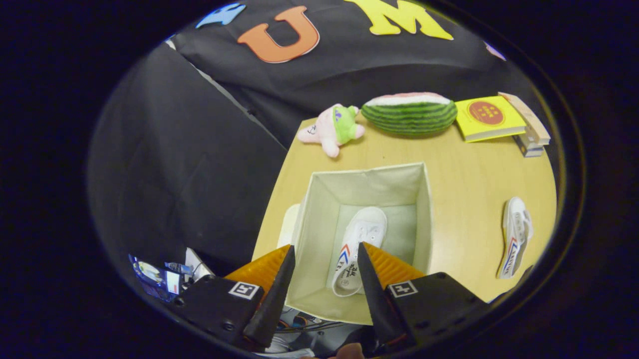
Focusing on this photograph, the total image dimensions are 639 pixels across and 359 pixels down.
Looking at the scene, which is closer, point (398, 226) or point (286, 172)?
point (398, 226)

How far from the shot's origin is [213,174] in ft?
2.163

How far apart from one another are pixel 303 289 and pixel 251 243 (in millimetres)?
840

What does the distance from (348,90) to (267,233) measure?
687 mm

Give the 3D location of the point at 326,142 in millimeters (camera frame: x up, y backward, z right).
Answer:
(143, -496, 7)

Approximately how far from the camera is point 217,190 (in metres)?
0.689

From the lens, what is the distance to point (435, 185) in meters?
0.330

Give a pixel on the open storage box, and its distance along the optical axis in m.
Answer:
(319, 194), 0.280 m

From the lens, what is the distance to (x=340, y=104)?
59.8 centimetres

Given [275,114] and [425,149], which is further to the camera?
[275,114]

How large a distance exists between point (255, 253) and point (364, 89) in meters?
0.802

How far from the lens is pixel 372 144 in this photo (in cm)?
48.5

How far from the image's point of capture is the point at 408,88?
0.468 metres

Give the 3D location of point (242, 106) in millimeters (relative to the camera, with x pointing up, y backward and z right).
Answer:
(467, -693, -442)

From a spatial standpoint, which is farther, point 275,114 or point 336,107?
point 275,114

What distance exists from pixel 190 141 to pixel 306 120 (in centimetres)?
59.1

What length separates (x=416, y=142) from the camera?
0.416 m

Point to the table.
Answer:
(464, 164)

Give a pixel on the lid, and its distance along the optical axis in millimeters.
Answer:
(289, 224), 449 millimeters
